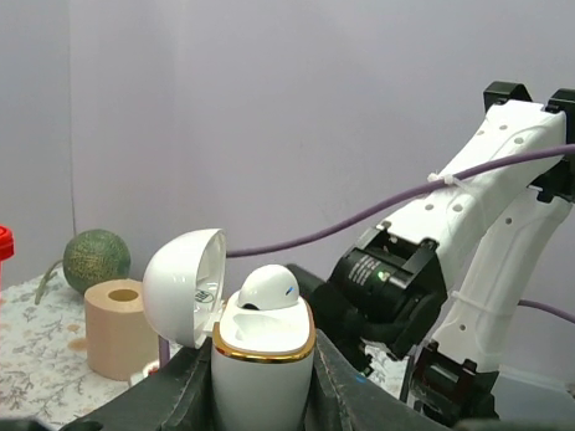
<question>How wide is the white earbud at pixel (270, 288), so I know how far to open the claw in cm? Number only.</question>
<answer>1.6</answer>
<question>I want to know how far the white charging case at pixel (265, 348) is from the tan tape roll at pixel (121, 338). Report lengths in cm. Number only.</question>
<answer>57.3</answer>
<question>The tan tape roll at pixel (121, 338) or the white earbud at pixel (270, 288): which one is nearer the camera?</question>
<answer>white earbud</answer>
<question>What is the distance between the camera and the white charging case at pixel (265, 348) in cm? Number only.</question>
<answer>11.0</answer>
